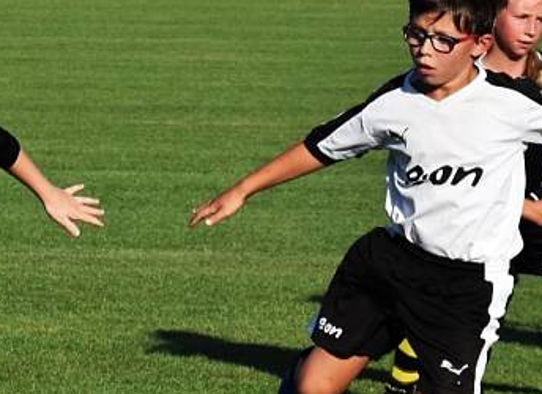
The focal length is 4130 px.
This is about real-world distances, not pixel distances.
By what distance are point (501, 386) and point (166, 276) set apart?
16.3ft

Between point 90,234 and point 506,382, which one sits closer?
point 506,382

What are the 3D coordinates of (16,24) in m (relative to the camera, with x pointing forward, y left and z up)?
(52.46, 3.23, 2.19)

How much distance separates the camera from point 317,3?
6016cm

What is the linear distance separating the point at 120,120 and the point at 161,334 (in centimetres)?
1558

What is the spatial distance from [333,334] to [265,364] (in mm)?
5836

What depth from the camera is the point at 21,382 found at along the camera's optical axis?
18.4 meters

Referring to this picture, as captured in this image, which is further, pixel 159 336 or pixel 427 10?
pixel 159 336

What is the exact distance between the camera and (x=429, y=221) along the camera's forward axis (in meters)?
13.3

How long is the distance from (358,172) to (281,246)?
5972 mm

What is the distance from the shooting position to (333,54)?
47.1 metres

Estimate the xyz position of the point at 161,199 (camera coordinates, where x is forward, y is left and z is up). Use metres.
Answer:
(28.40, 0.75, -0.02)

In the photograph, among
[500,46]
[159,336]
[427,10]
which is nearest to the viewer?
[427,10]

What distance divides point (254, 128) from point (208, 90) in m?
5.02

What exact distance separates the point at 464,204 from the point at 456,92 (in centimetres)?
36

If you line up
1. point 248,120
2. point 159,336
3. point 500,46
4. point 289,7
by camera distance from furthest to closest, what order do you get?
point 289,7, point 248,120, point 159,336, point 500,46

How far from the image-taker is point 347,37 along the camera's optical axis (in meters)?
50.9

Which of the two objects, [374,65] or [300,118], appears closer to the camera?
[300,118]

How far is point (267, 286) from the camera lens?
23199mm

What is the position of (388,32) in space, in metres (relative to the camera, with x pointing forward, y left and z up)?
(52.21, -1.48, 2.08)

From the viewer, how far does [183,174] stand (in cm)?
3050

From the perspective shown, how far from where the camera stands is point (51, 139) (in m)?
33.8

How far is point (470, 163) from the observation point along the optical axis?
517 inches
